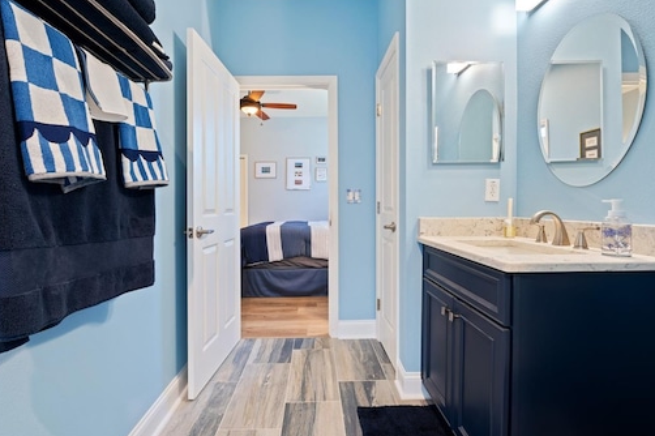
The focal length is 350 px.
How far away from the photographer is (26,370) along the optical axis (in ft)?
2.91

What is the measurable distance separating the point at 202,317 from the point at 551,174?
2.03 meters

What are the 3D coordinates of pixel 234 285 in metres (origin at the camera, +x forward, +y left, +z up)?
(2.57, 0.71, -0.50)

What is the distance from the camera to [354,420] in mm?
1814

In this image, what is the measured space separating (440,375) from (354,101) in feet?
6.66

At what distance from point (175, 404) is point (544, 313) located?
1779 millimetres

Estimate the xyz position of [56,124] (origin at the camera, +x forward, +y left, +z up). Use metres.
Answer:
(0.71, 0.61, 0.21)

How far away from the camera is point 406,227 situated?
6.68 feet

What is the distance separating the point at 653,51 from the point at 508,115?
78cm

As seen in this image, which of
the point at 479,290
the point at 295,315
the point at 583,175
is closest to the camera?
the point at 479,290

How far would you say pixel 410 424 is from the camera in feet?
5.90

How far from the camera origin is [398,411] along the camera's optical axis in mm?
1906

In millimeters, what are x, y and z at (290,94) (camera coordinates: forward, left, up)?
(5083, 579, 1859)

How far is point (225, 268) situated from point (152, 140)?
131 cm

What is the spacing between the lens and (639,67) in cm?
134

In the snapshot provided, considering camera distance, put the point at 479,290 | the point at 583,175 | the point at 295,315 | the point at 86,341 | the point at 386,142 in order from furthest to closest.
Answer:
1. the point at 295,315
2. the point at 386,142
3. the point at 583,175
4. the point at 479,290
5. the point at 86,341

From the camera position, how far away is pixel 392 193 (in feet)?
7.77

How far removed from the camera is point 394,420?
1824mm

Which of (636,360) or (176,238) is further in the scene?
(176,238)

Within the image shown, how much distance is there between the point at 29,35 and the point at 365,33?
2.58 metres

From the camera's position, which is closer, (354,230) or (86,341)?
(86,341)

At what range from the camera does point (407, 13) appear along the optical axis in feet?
6.41

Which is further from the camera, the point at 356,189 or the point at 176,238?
the point at 356,189
